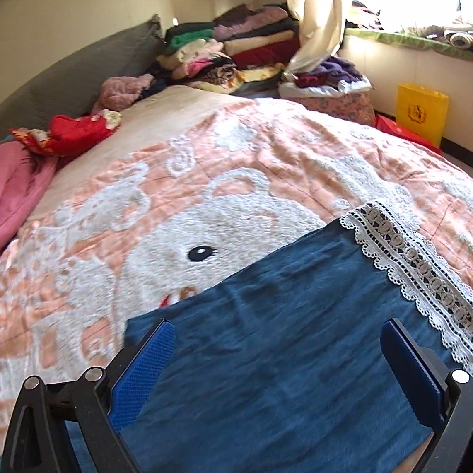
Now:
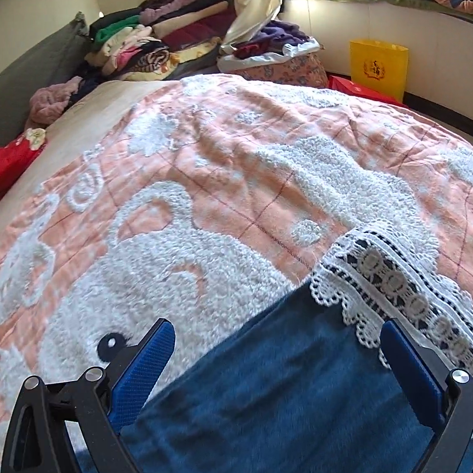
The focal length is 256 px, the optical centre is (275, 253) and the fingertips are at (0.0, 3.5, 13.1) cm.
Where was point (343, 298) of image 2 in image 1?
[356, 227]
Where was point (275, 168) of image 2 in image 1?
[326, 169]
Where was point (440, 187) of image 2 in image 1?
[429, 194]
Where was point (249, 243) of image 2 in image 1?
[306, 205]
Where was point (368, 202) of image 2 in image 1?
[379, 195]
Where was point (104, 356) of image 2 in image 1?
[194, 257]
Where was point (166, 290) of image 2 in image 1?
[249, 224]
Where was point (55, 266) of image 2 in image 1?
[151, 207]
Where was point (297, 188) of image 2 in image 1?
[337, 181]
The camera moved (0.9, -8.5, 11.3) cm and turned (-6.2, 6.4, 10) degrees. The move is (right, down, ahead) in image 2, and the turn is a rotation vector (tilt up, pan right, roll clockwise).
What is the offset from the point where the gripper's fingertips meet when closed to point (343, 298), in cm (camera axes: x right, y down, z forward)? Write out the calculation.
Match in image 1: (356, 227)
Lens distortion: small
With the camera's turn undone = (356, 227) rotated by (6.2, -6.4, -10) degrees = (319, 189)
Parallax in y = 189 - 298 = -109 px
Pixels from centre = 189 - 253 = -64 px
Depth = (focal length * move down - pixels from centre * move ahead) / parallax = (256 * (-8.5) - (-64) * 11.3) / (-109) = (-2176 - (-723.2)) / (-109) = -1452.8 / (-109) = 13.3 cm
Right of the camera = (x - centre x) * depth / focal length = (343 - 275) * 13.3 / 256 = 3.5 cm
Down from the camera = (y - centre y) * depth / focal length = (298 - 253) * 13.3 / 256 = 2.3 cm
Offset = (right, down, depth) - fingertips = (3.5, 2.3, 13.3) - (0.0, 3.5, 13.1) = (3.5, -1.2, 0.2) cm
Between the fingers? maybe
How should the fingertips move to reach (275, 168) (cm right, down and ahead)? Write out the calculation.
Match in image 1: (326, 169)
Lens distortion: too large to triangulate
Estimated depth: about 21.0 cm
Right of the camera: about 0.0 cm
Down from the camera: about -7.3 cm
Offset = (right, down, depth) - fingertips = (0.0, -7.3, 21.0) - (0.0, 3.5, 13.1) = (0.0, -10.8, 7.9) cm
Between the fingers? no
